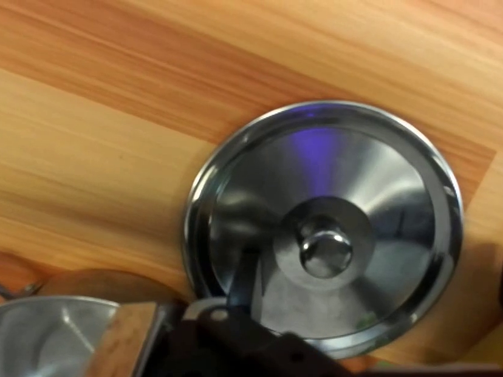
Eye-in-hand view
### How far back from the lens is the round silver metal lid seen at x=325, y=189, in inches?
5.9

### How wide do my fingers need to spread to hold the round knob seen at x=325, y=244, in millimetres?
18

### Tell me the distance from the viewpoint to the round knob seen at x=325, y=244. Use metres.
0.153

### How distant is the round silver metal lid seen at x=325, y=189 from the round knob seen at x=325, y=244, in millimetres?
19

